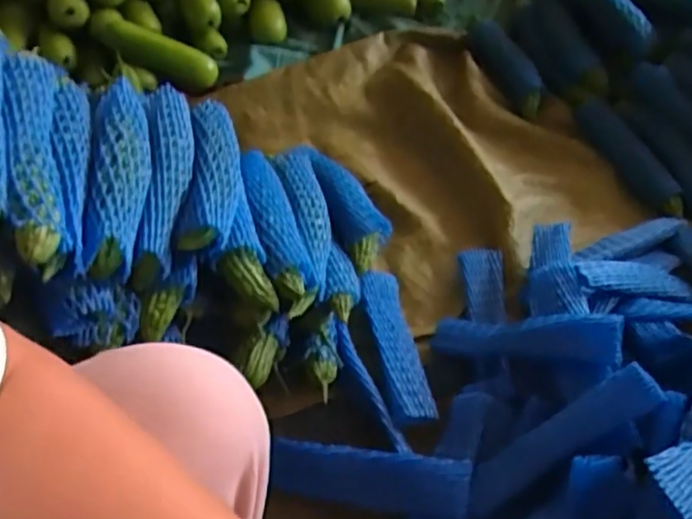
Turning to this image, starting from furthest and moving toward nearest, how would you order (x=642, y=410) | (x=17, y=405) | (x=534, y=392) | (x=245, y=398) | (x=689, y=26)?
(x=689, y=26), (x=534, y=392), (x=642, y=410), (x=245, y=398), (x=17, y=405)

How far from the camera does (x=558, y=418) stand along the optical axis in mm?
627

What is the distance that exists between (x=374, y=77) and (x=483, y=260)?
1.412 ft

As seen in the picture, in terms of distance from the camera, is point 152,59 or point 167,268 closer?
point 167,268

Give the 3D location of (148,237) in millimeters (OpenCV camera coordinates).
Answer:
(-184, -21, 585)

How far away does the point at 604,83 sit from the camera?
3.435 feet

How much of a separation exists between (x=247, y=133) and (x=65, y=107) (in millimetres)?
462

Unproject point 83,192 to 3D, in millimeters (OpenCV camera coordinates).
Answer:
(-236, -60, 565)

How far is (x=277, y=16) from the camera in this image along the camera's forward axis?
1174mm

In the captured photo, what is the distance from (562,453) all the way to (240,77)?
2.639ft

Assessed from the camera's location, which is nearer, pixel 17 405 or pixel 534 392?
pixel 17 405

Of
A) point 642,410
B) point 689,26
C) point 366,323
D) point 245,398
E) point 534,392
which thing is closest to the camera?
point 245,398

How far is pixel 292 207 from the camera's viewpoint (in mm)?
745

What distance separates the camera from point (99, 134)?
0.622 m

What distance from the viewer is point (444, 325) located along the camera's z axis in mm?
804

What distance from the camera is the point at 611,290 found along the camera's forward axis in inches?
29.10

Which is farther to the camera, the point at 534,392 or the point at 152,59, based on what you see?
the point at 152,59

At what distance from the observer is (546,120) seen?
1.055 metres

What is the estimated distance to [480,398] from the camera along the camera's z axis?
2.262 ft

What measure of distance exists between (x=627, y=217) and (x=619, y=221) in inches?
0.57

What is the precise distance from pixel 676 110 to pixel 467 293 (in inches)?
20.70

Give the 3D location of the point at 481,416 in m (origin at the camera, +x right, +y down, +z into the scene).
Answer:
(0.146, 0.168, 0.680)

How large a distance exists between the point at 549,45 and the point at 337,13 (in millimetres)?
413
